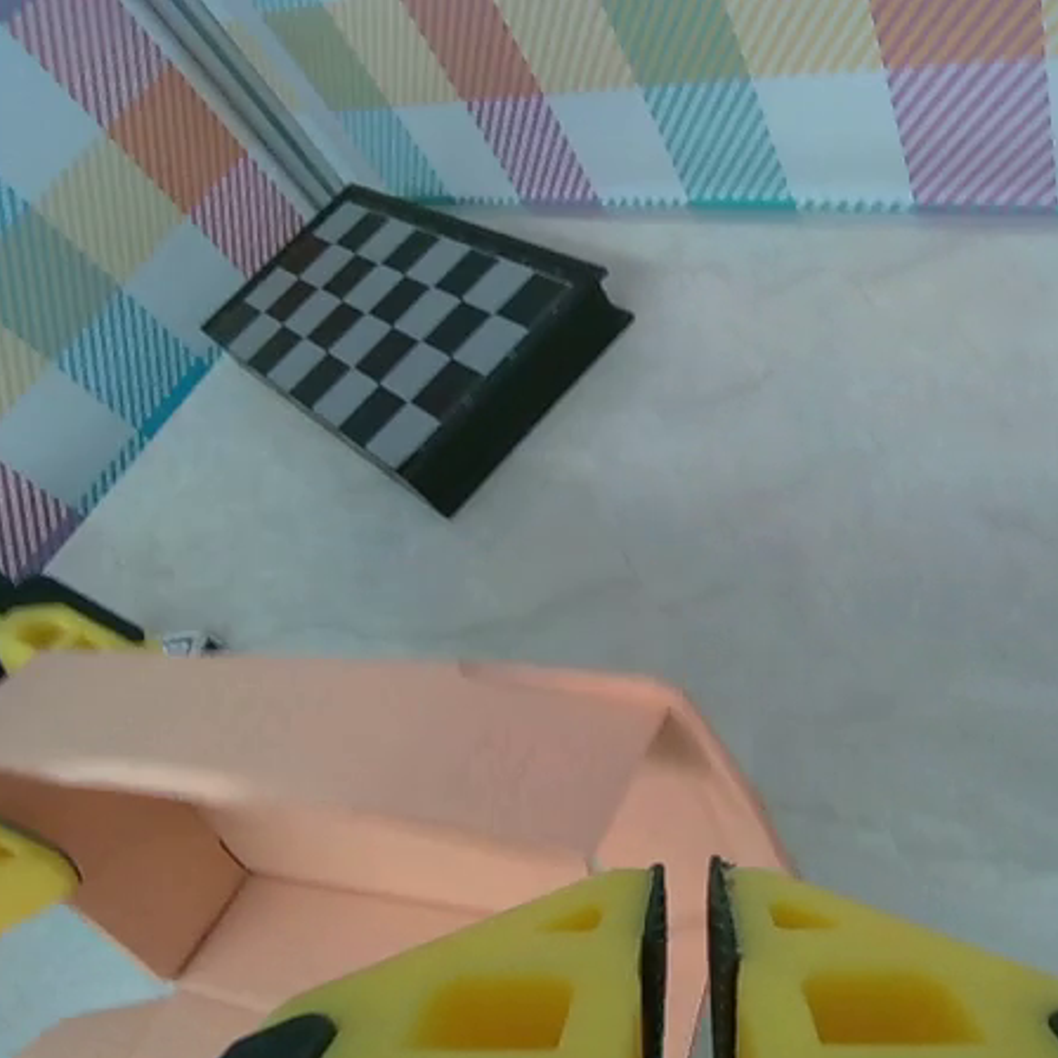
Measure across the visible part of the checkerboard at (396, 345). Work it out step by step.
Physical span ≈ 18.1 cm
Endpoints: (323, 424), (500, 234)
Span in pixels = √((500 - 323)² + (424 - 234)²) = 260 px
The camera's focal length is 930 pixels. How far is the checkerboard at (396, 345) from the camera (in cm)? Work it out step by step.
Distance = focal length · physical span / span in pixels = 930 · 18.1 / 260 = 64.7 cm
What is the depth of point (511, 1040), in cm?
7.1
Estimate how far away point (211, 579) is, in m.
0.637
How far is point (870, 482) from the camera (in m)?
0.460
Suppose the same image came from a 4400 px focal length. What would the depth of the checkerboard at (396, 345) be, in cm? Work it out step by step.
Distance = focal length · physical span / span in pixels = 4400 · 18.1 / 260 = 306.3 cm
